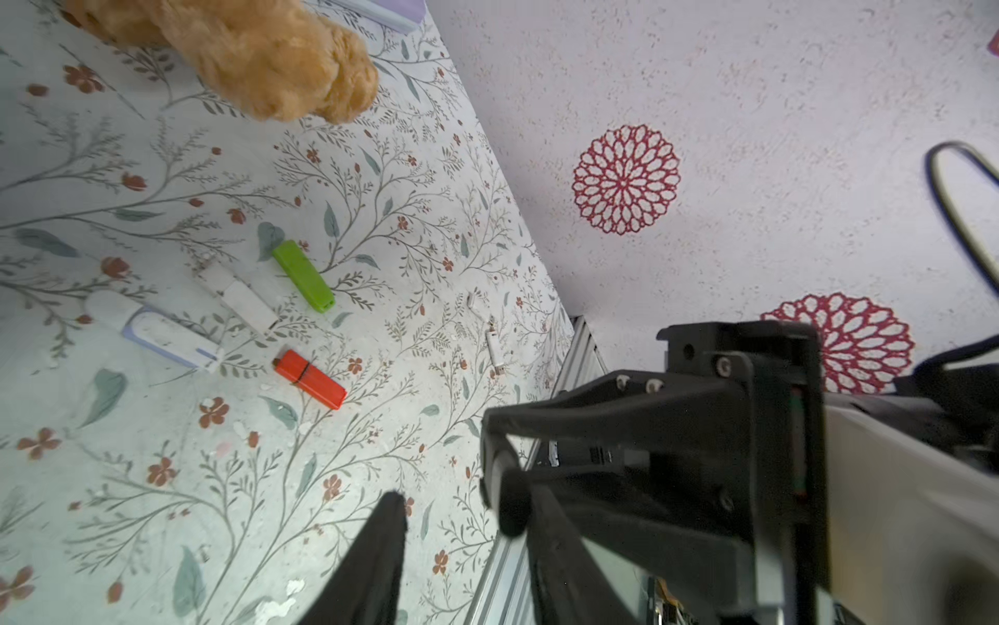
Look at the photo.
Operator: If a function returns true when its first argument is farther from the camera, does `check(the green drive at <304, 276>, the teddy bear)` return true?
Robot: yes
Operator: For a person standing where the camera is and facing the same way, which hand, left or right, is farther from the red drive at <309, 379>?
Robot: right
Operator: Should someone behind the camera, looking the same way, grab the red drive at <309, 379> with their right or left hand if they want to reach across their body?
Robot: right
